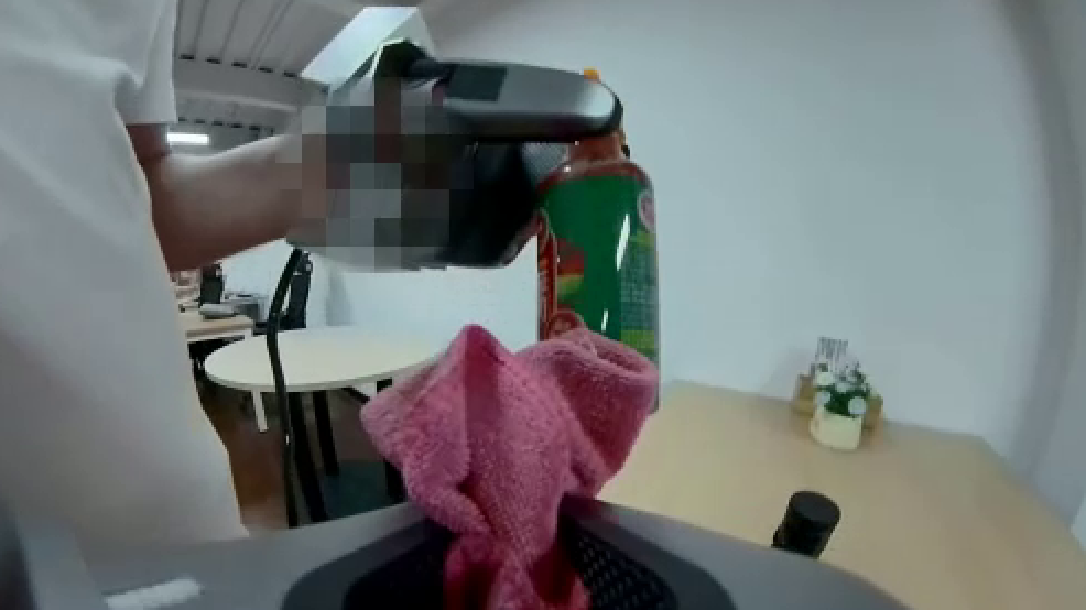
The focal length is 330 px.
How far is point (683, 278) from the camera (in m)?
0.947
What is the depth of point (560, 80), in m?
0.121
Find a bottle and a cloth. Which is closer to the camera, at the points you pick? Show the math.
Bottle: at (600, 258), depth ≈ 12.1 cm
Cloth: at (509, 478), depth ≈ 8.3 cm
Depths: 8.3 < 12.1
Closer: cloth
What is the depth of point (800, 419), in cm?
67.4
